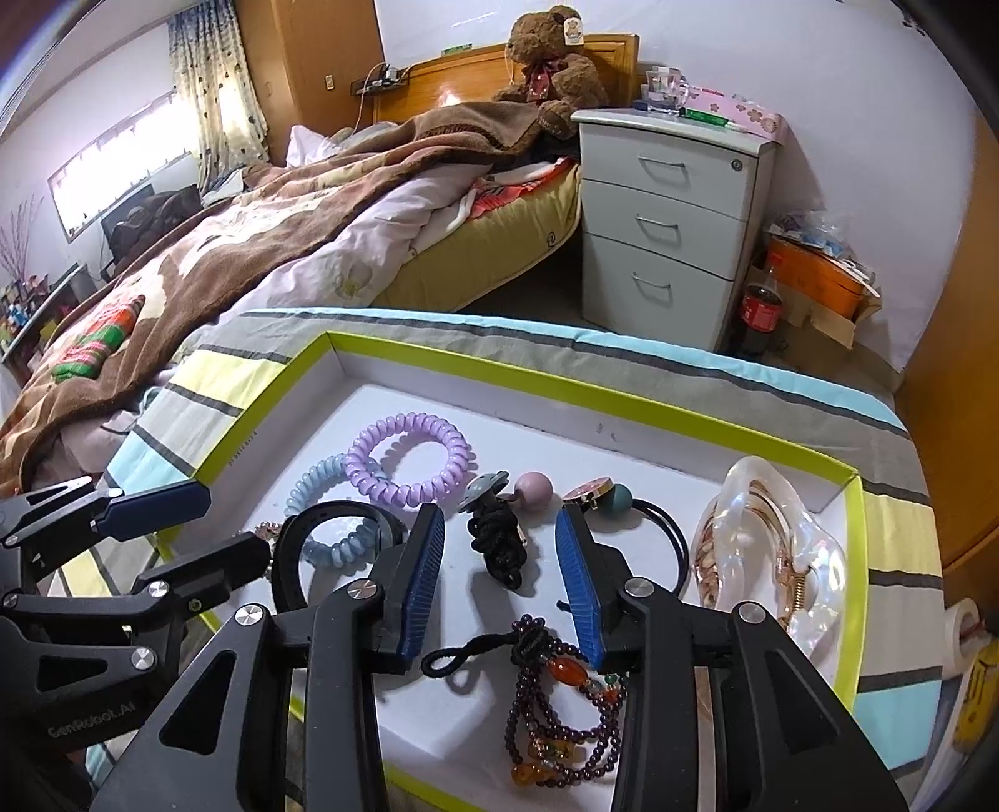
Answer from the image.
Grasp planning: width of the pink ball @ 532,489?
Approximately 1.4 centimetres
